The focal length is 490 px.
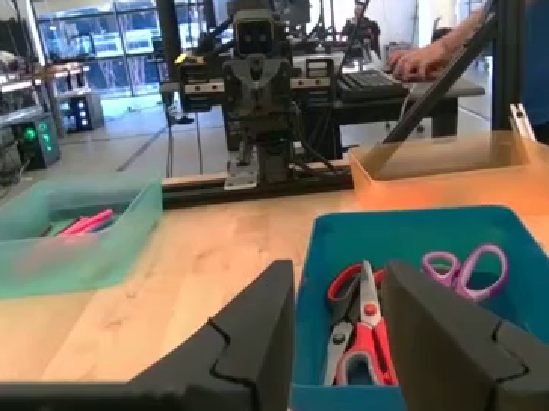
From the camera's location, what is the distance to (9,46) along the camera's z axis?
5.05m

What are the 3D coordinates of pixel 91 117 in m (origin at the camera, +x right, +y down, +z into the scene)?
(-2.042, -0.993, 5.550)

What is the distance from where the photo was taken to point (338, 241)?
1.610 feet

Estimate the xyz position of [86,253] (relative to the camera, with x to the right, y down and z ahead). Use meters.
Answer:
(-0.201, 0.051, 0.535)

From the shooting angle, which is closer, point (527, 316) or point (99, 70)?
point (527, 316)

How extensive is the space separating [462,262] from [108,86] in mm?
5559

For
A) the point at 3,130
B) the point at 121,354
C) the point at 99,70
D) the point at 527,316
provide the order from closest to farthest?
the point at 527,316
the point at 121,354
the point at 3,130
the point at 99,70

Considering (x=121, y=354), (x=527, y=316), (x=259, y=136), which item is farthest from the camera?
(x=259, y=136)

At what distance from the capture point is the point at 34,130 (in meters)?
4.94

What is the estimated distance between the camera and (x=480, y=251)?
0.45 meters

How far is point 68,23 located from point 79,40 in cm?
19.0

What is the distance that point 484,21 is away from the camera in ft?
2.27

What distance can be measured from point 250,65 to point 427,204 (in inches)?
11.02

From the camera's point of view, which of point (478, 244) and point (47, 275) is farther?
point (47, 275)

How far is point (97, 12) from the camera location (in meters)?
5.21

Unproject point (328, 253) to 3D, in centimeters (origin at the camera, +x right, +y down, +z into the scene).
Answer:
(5.5, 4.8, 49.0)

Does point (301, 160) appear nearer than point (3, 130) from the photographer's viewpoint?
Yes

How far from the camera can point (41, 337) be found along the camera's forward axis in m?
0.47

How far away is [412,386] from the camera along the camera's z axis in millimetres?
87

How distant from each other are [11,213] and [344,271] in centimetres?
46.1

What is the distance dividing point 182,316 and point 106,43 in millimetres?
5457

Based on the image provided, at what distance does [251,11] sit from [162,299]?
370 mm

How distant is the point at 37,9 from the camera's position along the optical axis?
5.22 metres
